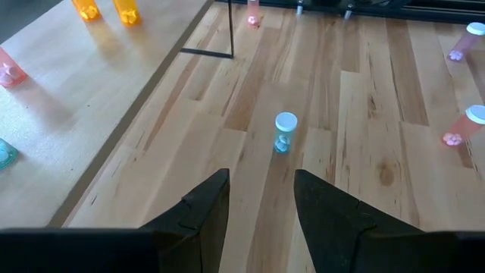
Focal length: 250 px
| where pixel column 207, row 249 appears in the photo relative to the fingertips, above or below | below |
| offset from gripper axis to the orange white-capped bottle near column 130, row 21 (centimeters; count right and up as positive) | (-14.3, +8.7) |
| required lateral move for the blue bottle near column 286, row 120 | right |
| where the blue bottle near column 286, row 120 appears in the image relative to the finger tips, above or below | above |
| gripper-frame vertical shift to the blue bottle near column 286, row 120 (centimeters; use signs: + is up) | -2.8 |
